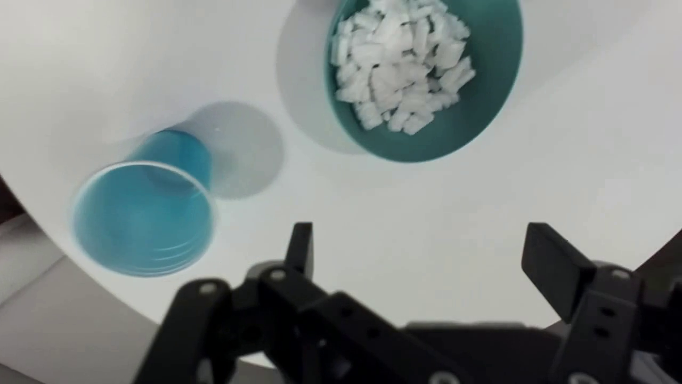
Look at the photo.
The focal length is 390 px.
Along the viewing direction, how far away is the bowl at (x=496, y=69)?
(a) 3067 millimeters (b) 355 millimeters (c) 729 millimeters (d) 1495 millimeters
-> b
Guess how far the cup at (x=144, y=234) is from the lens.
(a) 553 millimeters (b) 310 millimeters
-> b
Distance, the cup at (x=144, y=234) to the bowl at (x=496, y=69)?
(a) 81 millimeters (b) 673 millimeters (c) 333 millimeters (d) 164 millimeters
-> c
How far from the camera would you say the spot at pixel (x=34, y=370) is?
(a) 377 millimeters (b) 806 millimeters
-> b
